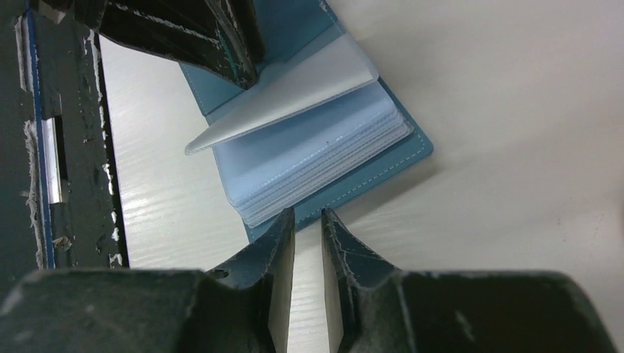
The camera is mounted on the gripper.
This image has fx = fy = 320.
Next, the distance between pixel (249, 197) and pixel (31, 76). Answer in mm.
242 mm.

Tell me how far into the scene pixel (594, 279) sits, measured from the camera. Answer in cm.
14.4 cm.

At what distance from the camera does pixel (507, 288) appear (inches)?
1.3 in.

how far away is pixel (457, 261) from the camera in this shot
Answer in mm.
160 mm.

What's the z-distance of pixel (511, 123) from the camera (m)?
0.161 m.

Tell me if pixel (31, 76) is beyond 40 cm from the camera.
No.

